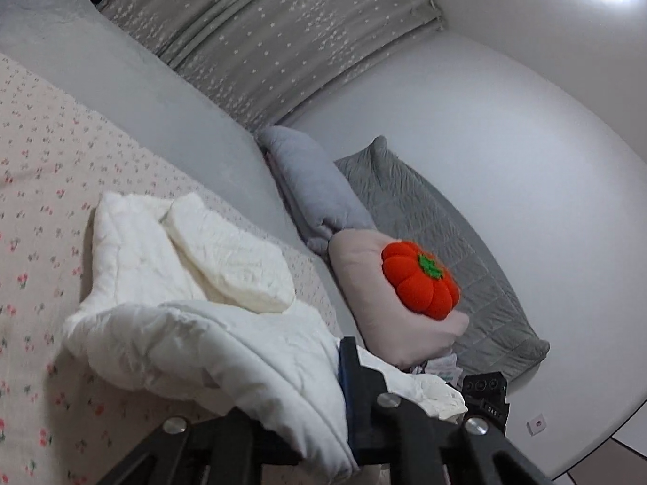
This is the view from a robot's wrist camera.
What is the longest measurement of the orange pumpkin cushion at (426, 289) in m? Roughly is fine. Answer in a sentence.
=> The estimate for the length of the orange pumpkin cushion at (426, 289) is 0.3 m.
closest to cam between the grey blanket at (406, 206) and the orange pumpkin cushion at (426, 289)? Answer in a sentence.
=> Depth-wise, of the grey blanket at (406, 206) and the orange pumpkin cushion at (426, 289), the nearer is the orange pumpkin cushion.
